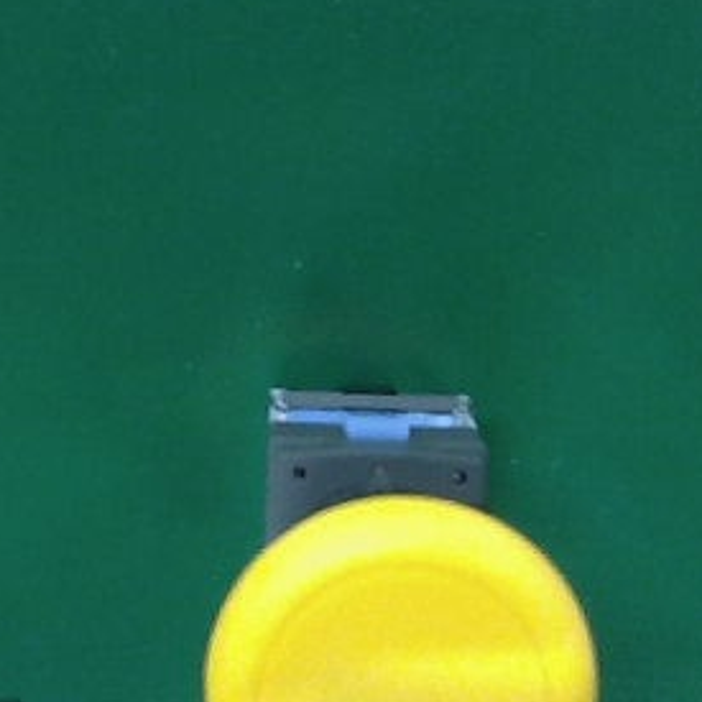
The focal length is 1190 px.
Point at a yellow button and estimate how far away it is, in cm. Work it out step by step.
Pixel: (402, 670)
Endpoints: (205, 687), (596, 687)
Apparent size = 596 - 205 = 391 px
True size: about 4.8 cm
Depth = focal length * true size / apparent size = 1190 * 4.8 / 391 = 14.6 cm
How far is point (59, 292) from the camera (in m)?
0.180
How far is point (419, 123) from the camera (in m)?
0.177
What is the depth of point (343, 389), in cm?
18.2
